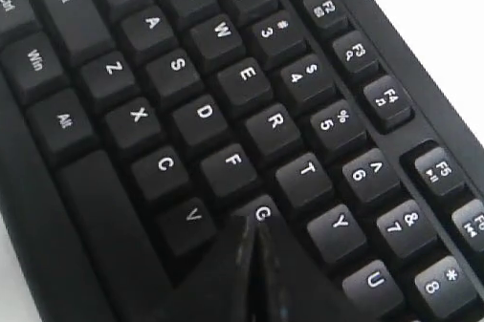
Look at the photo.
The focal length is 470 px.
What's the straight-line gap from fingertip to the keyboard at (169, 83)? 6.9cm
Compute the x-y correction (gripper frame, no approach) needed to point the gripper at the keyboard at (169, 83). left: 2.7cm, up: 3.8cm
